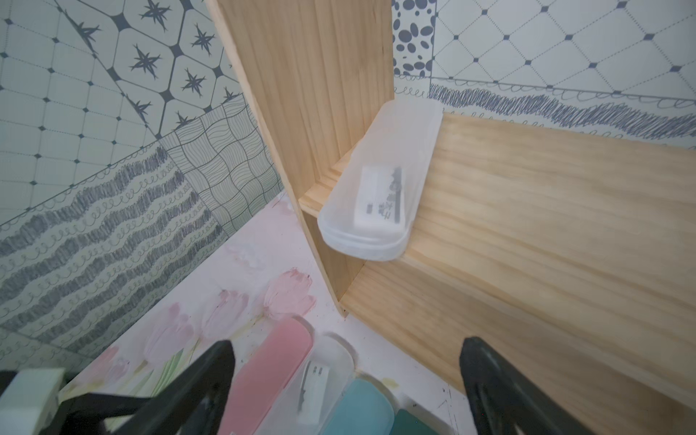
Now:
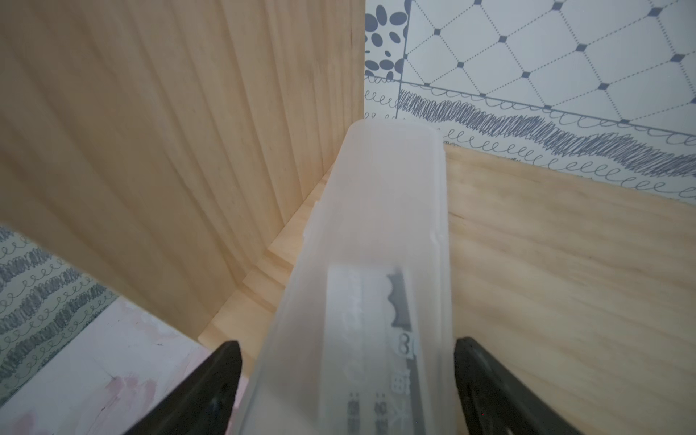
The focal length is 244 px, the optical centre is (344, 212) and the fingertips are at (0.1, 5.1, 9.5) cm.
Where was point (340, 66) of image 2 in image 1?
[375, 66]
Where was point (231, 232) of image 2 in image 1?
[315, 148]
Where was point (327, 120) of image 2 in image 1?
[367, 99]
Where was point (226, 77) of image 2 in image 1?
[318, 72]
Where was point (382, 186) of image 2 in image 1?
[396, 133]
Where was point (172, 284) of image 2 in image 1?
[293, 163]
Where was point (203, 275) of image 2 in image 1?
[303, 166]
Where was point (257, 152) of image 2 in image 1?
[328, 109]
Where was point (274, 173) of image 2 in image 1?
[335, 123]
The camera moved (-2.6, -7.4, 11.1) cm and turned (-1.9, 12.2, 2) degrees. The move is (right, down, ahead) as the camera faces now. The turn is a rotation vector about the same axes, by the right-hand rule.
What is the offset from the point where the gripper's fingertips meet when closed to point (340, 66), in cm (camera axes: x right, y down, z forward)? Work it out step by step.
In image 1: (375, 66)
Lens distortion: small
With the camera's turn undone = (375, 66) rotated by (1.9, -12.2, -2) degrees = (318, 55)
Disparity in x = 318 - 340 = -22 px
Pixels from centre = 318 - 344 = -26 px
Depth = (focal length * move right - pixels from centre * move ahead) / disparity = (244 * (-2.6) - (-26) * 11.1) / (-22) = (-634.4 - (-288.6)) / (-22) = -345.8 / (-22) = 15.7 cm
Right of the camera ≈ -0.3 cm
Down from the camera ≈ -8.8 cm
Offset = (right, down, depth) - fingertips = (-0.3, -8.8, 15.7) - (0.1, 5.1, 9.5) = (-0.4, -13.9, 6.2) cm
Would closing now pinch that exact spot? no
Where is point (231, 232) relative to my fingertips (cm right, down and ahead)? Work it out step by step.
In image 1: (315, 148)
Lens distortion: small, but non-square pixels can throw off triangulation
Depth ≈ 11.7 cm
Right of the camera = (x - centre x) * depth / focal length = (231 - 344) * 11.7 / 244 = -5.4 cm
Down from the camera = (y - centre y) * depth / focal length = (232 - 212) * 11.7 / 244 = 1.0 cm
Offset = (right, down, depth) - fingertips = (-5.4, 1.0, 11.7) - (0.1, 5.1, 9.5) = (-5.5, -4.1, 2.2) cm
Would closing now pinch that exact spot? no
